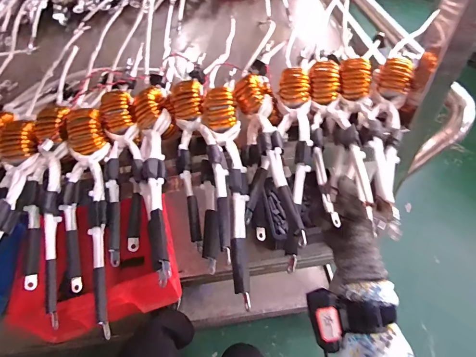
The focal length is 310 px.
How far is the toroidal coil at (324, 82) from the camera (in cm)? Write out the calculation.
Endpoints: (324, 60), (324, 105)
Actual span ≈ 6.7 cm
Apparent span = 105 - 60 = 45 px
Distance = focal length · actual span / apparent span = 310 · 6.7 / 45 = 46.2 cm
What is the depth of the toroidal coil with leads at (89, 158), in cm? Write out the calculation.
Endpoints: (85, 107), (104, 338)
Actual span ≈ 29.4 cm
Apparent span = √((104 - 85)² + (338 - 107)²) = 232 px
Distance = focal length · actual span / apparent span = 310 · 29.4 / 232 = 39.3 cm
